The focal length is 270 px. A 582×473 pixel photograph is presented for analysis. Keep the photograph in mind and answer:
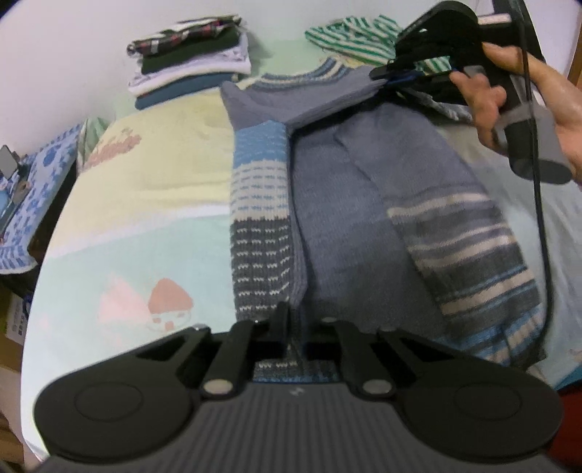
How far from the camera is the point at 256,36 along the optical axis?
0.54 meters

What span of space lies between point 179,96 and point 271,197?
1.293 feet

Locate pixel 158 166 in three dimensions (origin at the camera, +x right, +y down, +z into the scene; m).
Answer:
(-0.184, -0.100, 0.310)

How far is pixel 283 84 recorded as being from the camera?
0.38 m

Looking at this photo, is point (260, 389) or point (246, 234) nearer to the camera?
point (260, 389)

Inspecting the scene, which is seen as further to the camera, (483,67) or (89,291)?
(89,291)

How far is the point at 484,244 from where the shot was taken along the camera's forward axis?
0.18m

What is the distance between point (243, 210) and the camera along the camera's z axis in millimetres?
207

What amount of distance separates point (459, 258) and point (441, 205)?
5.2 cm

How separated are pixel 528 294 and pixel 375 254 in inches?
5.19

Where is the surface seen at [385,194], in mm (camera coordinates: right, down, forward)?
(77, -44, 232)

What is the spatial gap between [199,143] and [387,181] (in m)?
0.24

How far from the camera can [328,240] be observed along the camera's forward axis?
20.8cm

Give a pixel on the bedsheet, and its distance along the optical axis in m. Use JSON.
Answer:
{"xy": [153, 204], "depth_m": 0.271}

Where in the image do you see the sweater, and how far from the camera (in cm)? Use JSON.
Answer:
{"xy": [364, 204], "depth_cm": 22.7}

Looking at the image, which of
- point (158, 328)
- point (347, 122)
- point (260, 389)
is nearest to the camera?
point (260, 389)

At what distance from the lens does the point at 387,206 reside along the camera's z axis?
0.23 meters

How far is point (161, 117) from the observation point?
393 millimetres

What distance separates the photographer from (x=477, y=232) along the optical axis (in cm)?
19.1
